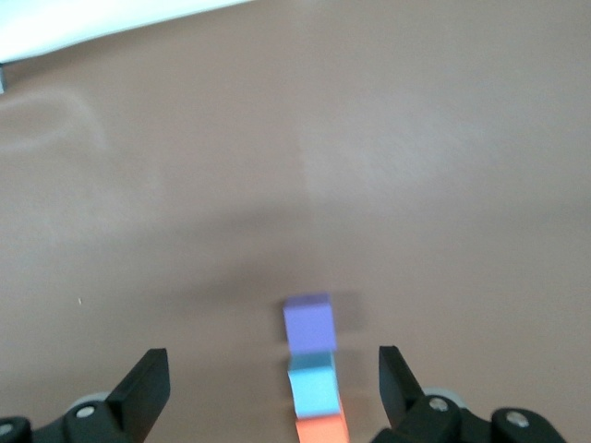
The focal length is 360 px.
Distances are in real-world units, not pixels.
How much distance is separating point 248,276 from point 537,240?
1.331ft

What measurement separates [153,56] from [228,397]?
0.51m

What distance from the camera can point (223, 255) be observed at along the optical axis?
20.43 inches

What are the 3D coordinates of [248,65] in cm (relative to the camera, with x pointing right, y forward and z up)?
(-6.7, 48.6, 21.6)

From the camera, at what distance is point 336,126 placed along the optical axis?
0.49 metres

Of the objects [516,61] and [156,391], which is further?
[516,61]

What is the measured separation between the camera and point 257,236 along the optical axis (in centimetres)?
51.2

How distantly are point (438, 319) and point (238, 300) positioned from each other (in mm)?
289

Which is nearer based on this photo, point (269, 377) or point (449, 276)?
point (449, 276)

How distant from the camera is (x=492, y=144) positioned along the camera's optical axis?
476 millimetres

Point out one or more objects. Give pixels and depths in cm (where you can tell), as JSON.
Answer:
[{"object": "blue block", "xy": [314, 390], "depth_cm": 47.0}, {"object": "purple block", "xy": [308, 322], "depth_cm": 46.1}, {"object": "orange block", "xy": [320, 431]}]

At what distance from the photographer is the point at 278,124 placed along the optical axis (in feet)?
1.61

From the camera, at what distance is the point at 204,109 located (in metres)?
0.50

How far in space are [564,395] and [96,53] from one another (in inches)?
32.47

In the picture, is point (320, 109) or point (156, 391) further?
point (320, 109)

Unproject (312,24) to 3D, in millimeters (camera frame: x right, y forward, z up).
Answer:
(20, 474, 265)

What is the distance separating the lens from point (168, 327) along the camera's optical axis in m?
0.54

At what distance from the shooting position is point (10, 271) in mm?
544
